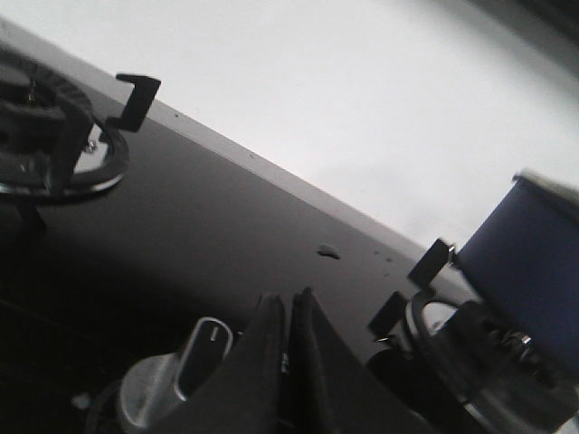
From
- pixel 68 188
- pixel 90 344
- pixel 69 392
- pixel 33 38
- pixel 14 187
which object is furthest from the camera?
pixel 33 38

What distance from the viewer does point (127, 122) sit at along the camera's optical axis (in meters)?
0.366

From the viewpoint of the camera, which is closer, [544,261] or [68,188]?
[68,188]

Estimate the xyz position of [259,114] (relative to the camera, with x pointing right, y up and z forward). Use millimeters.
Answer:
(-38, 106, 557)

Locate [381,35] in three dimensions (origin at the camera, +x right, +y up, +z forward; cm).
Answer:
(10.7, 19.1, 52.4)

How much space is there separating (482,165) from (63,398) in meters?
0.559

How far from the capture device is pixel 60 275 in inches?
8.36

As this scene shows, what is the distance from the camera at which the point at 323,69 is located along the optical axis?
0.537 m

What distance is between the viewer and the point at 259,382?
68 millimetres

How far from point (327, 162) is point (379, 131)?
77 mm

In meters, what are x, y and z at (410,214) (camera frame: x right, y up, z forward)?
(0.166, -0.022, 0.618)

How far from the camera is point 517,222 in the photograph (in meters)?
0.323

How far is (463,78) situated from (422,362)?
363 millimetres

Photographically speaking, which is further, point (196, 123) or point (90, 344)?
point (196, 123)

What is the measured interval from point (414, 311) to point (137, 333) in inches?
9.75

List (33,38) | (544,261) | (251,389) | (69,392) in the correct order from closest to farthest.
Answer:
(251,389), (69,392), (544,261), (33,38)

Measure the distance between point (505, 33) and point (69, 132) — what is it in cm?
49.9

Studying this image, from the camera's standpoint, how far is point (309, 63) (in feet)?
1.753

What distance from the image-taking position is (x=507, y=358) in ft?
1.028

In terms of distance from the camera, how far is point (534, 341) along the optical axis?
0.293 meters

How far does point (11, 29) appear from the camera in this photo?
0.486 metres

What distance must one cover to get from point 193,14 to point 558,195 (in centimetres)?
41.2

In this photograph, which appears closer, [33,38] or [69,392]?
[69,392]
